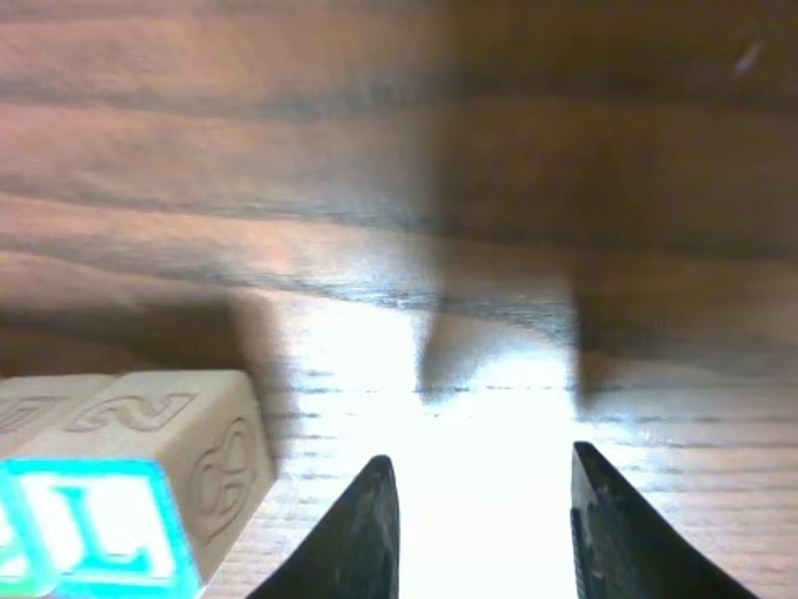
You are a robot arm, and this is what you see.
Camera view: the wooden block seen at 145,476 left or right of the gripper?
left
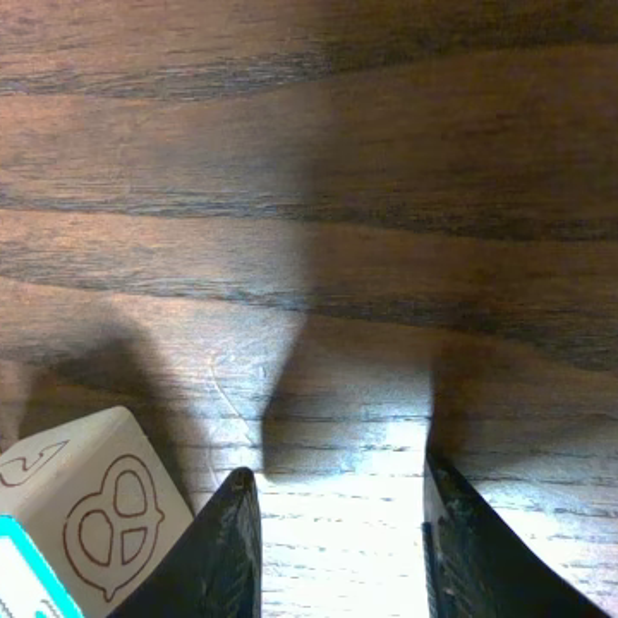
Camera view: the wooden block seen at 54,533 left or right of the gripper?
left
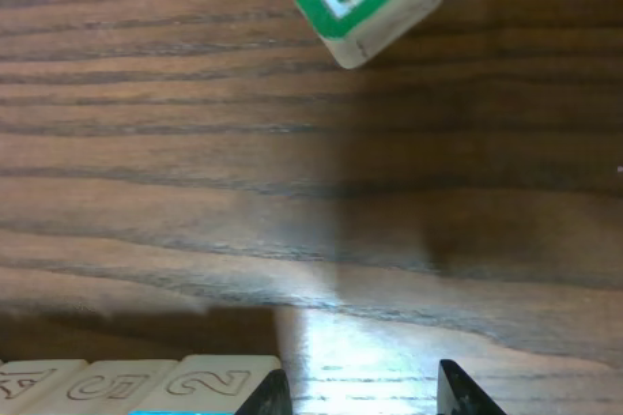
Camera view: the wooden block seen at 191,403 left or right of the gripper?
left
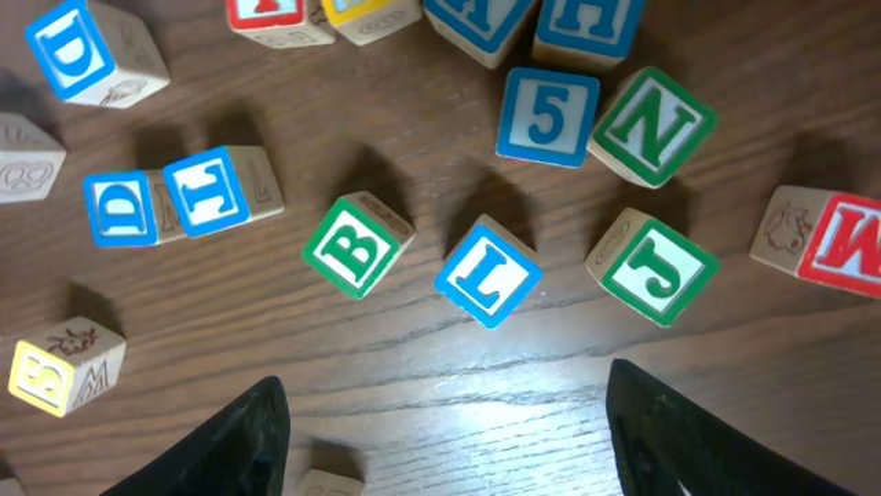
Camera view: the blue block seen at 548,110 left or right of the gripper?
right
